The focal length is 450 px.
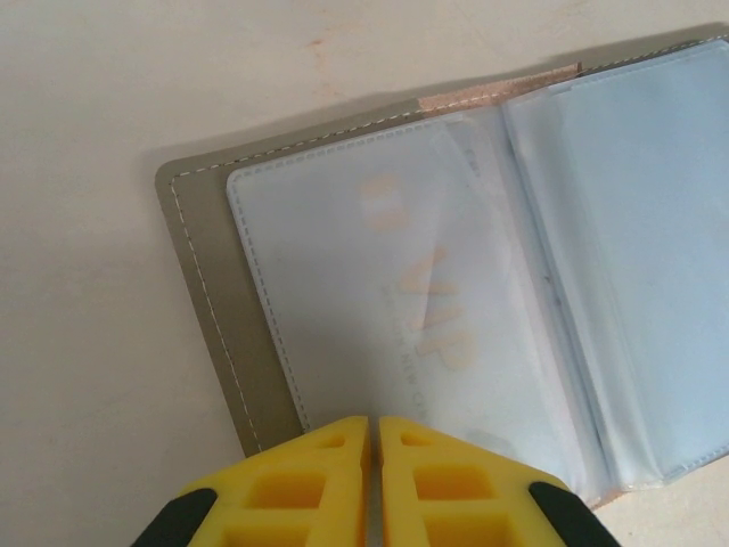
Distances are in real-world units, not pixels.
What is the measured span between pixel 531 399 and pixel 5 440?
0.364ft

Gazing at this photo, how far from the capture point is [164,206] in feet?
0.316

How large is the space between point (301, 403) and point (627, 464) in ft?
0.250

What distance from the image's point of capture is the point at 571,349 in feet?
0.343

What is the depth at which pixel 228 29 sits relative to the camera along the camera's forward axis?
10.1cm

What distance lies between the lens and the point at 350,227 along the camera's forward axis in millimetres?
101

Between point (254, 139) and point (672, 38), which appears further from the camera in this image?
point (672, 38)

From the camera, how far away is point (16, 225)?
3.59 inches

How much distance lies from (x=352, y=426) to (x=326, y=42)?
86 mm

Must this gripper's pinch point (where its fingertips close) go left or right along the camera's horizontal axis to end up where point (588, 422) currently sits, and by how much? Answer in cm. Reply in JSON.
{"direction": "right", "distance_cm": 5.0}

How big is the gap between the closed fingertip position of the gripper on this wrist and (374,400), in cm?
0.8

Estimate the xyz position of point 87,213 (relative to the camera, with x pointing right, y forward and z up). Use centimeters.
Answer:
(-5.9, 9.4, 1.2)

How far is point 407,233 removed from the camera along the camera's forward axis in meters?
0.102

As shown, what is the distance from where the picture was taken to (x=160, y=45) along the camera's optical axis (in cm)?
9.8

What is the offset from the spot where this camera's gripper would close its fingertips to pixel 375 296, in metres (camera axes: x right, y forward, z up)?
(0.001, 0.006, 0.030)

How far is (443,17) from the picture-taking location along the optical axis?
0.110 metres

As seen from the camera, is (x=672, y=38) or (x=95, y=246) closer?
(x=95, y=246)

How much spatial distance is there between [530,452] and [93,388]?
9.5cm

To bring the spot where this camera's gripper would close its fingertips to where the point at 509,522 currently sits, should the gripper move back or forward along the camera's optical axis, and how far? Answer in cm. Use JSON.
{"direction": "back", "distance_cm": 3.8}

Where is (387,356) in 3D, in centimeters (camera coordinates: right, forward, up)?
(0.5, 9.9, -1.8)

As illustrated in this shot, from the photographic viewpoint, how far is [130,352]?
3.67 inches

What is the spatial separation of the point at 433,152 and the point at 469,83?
0.021 meters

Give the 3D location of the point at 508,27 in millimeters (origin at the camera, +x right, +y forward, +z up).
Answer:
(36, 113, 62)

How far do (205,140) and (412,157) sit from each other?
0.154 ft

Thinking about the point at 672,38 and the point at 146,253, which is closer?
the point at 146,253
